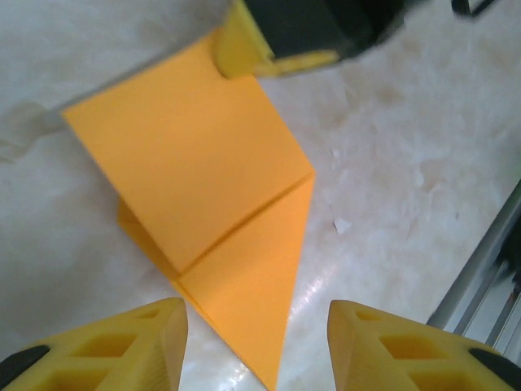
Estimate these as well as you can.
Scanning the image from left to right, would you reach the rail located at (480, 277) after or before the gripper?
After

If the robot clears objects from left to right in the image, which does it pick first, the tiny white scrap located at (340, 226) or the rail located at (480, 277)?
The tiny white scrap

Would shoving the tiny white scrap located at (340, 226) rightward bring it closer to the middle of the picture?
No

